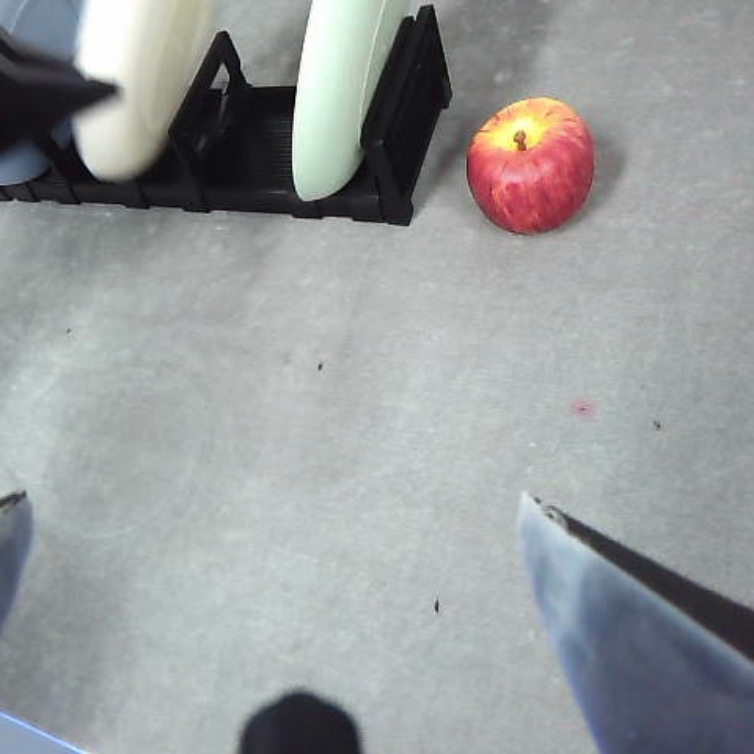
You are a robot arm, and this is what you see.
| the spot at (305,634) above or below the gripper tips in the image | below |
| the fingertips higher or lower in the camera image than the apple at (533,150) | lower |
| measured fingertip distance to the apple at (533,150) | 33.5 centimeters |
